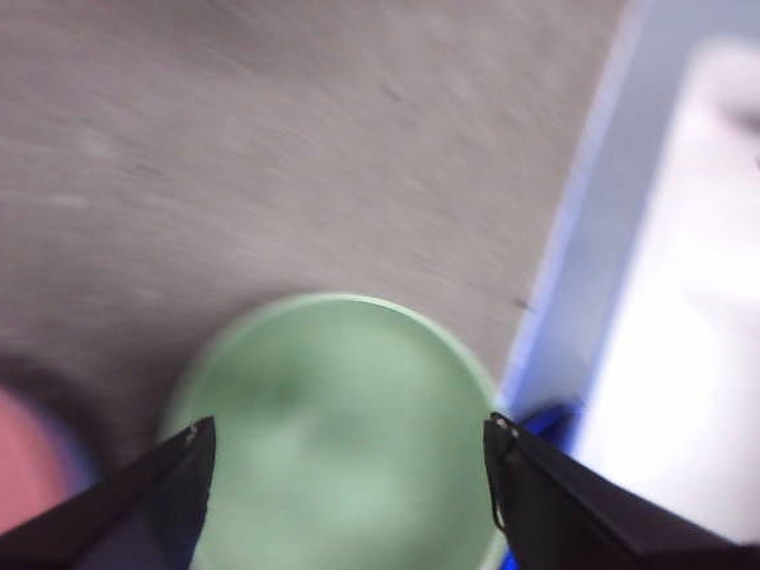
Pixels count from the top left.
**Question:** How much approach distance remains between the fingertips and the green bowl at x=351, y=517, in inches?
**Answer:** around 5.5 inches

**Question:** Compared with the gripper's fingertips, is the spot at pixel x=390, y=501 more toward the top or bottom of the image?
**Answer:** bottom

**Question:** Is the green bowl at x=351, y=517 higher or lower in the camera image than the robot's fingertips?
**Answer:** lower

